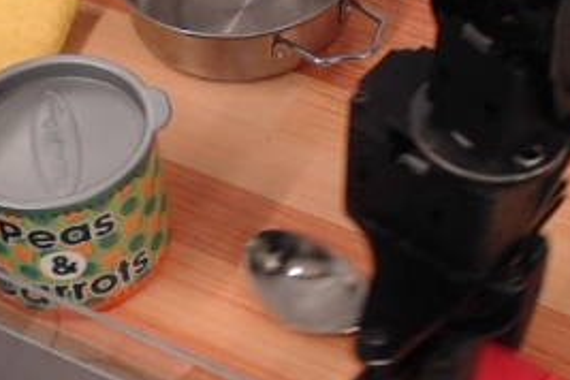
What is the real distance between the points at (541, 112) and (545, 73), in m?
0.013
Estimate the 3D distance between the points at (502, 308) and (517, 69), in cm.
12.0
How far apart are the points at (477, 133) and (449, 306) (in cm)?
5.1
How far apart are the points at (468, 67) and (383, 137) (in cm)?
3.8
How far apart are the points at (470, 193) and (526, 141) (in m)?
0.022
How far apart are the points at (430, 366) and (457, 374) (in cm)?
0.8
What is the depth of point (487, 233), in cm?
33.4
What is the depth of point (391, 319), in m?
0.337
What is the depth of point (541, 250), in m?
0.377
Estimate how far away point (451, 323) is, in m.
0.355
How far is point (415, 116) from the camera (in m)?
0.329
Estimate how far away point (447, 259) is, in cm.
35.0
